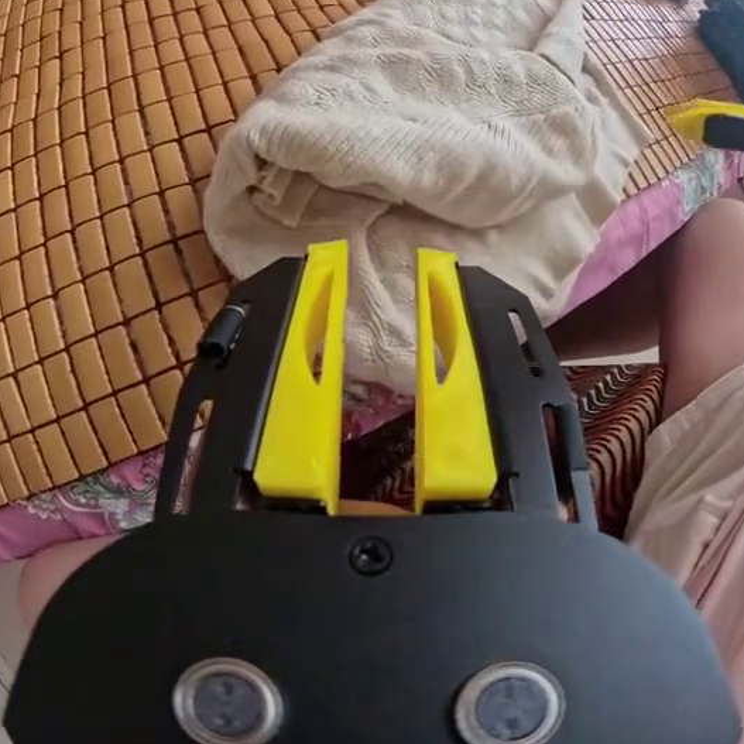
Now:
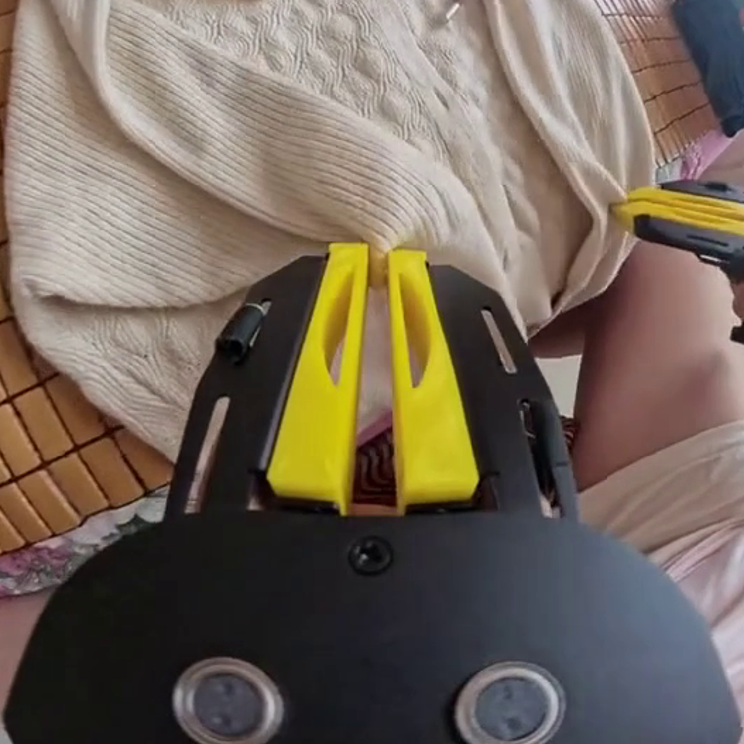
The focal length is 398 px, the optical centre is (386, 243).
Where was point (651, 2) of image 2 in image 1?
[676, 26]
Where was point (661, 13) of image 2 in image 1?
[686, 34]
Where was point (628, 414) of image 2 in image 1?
[710, 346]
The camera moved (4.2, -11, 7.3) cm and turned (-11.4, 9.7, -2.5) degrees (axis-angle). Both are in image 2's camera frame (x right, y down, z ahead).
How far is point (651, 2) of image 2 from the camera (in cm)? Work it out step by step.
Match in image 1: (676, 26)
Lens distortion: too large to triangulate
Estimated depth ≈ 49.4 cm
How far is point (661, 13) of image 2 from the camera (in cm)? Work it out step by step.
Match in image 1: (686, 34)
Lens distortion: too large to triangulate
Estimated depth ≈ 50.0 cm
